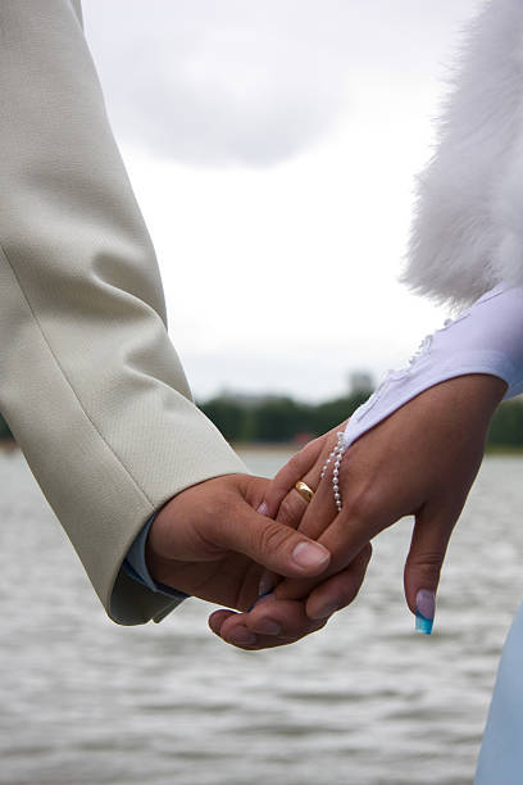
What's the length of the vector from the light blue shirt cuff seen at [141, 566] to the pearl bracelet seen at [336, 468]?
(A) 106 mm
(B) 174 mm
(B) 174 mm
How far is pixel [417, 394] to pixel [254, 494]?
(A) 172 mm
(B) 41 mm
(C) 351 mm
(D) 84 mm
(A) 172 mm
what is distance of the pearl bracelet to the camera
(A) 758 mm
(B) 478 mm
(A) 758 mm
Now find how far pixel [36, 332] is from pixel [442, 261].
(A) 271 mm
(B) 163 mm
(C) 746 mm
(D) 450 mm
(A) 271 mm
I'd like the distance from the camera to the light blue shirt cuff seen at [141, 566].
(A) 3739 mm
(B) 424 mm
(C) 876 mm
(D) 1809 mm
(C) 876 mm
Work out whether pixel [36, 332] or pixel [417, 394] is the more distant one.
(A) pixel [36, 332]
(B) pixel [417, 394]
(A) pixel [36, 332]
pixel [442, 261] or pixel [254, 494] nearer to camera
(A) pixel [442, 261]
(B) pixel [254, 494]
(A) pixel [442, 261]
